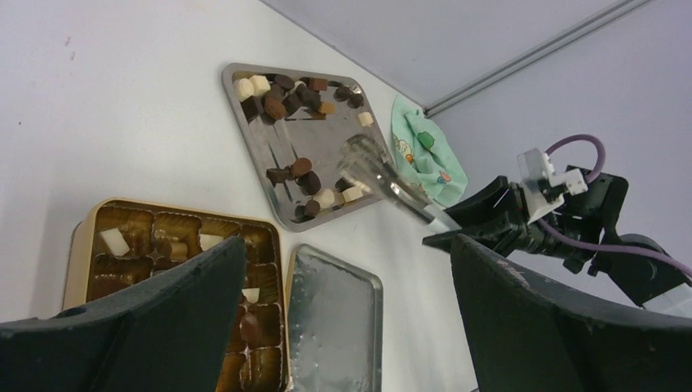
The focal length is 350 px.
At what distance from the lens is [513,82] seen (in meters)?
0.92

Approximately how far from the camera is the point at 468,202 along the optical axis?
0.46 meters

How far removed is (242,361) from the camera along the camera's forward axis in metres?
0.34

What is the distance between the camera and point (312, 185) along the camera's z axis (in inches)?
20.83

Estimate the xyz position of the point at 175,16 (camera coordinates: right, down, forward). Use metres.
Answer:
(-0.234, -0.239, 0.462)

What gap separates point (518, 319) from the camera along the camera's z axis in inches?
3.47

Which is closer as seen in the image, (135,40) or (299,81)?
(135,40)

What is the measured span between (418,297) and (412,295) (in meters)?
0.02

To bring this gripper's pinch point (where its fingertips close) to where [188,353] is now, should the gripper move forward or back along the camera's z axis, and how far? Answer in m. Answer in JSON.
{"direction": "back", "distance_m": 0.055}

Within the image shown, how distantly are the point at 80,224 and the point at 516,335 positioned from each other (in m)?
0.34

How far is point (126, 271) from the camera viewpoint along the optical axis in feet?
0.98

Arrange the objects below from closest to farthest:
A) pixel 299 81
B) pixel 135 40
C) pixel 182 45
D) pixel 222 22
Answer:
pixel 135 40, pixel 182 45, pixel 222 22, pixel 299 81

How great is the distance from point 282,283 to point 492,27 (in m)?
0.74

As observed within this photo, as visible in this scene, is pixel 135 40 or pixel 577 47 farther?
pixel 577 47

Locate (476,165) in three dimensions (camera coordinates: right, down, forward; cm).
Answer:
(33.7, -8.6, 95.2)

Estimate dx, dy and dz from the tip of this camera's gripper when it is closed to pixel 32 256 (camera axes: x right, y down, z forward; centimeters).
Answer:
(-25.2, 2.9, 12.8)

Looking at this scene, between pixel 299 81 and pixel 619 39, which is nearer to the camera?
pixel 299 81

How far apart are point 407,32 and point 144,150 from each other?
0.60 meters

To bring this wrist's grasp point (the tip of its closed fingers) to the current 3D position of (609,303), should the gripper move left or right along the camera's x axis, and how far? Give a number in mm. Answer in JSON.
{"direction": "right", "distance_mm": 60}

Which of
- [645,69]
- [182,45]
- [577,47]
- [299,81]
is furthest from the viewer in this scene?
[577,47]

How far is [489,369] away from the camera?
0.11 m

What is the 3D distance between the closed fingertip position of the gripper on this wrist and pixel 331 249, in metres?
0.39

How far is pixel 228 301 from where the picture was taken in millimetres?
125

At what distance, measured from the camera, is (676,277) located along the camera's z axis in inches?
14.76

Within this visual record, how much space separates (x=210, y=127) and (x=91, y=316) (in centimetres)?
41.4

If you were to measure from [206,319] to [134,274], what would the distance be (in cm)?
24.5

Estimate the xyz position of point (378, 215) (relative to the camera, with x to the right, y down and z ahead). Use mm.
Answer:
(49, 33, 655)
